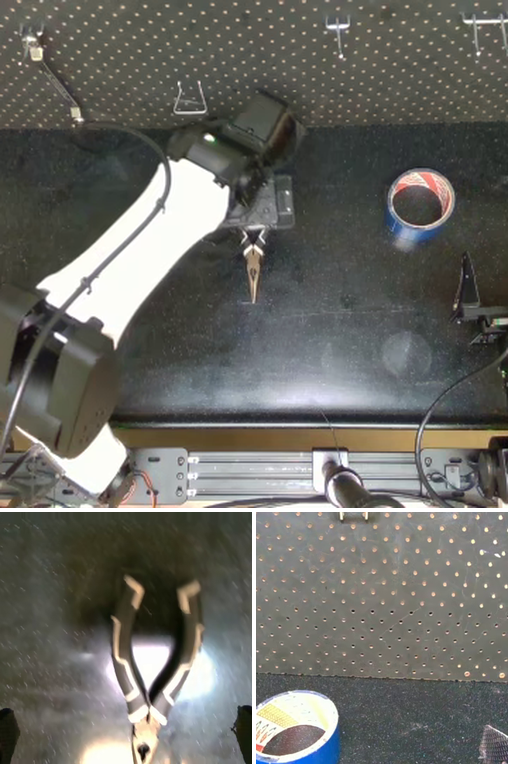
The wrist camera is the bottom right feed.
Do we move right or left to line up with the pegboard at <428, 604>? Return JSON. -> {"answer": "right"}
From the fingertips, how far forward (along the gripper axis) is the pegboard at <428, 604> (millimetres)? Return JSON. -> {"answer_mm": 243}
